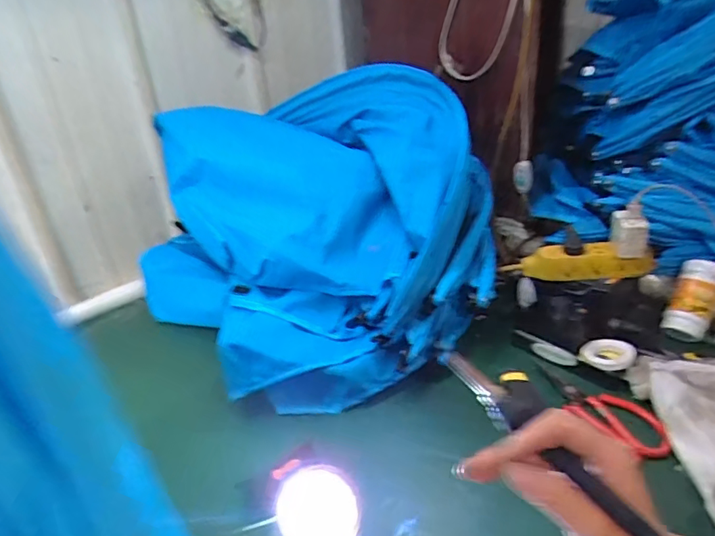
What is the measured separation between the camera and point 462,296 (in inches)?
28.63

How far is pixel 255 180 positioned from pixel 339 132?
19.2 cm

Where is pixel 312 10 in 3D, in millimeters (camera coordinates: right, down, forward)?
(-75, -431, 861)

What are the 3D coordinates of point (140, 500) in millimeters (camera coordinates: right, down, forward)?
(-85, 91, 202)

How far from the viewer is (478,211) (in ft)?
2.681

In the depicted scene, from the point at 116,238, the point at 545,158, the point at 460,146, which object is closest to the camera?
the point at 460,146

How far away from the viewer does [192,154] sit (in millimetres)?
740

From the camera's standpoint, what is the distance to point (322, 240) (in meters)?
0.720

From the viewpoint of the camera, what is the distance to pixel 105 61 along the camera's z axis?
785mm

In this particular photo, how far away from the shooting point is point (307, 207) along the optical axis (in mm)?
736

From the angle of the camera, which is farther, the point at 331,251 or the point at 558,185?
the point at 558,185

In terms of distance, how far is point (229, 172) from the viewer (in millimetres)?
735

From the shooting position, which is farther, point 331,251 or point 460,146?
point 460,146

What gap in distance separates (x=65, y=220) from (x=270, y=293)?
15.21 inches

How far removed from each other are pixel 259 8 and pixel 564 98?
59.0cm

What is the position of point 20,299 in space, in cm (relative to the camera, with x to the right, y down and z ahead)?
(-13.4, 1.2, 20.5)

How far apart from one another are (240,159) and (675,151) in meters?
0.665

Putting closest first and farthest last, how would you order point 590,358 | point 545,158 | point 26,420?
1. point 26,420
2. point 590,358
3. point 545,158

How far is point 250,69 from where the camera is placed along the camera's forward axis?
0.907 m

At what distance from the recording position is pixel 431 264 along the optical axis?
71.3 cm

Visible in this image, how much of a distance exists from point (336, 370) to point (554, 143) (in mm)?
717

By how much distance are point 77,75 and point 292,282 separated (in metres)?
0.458
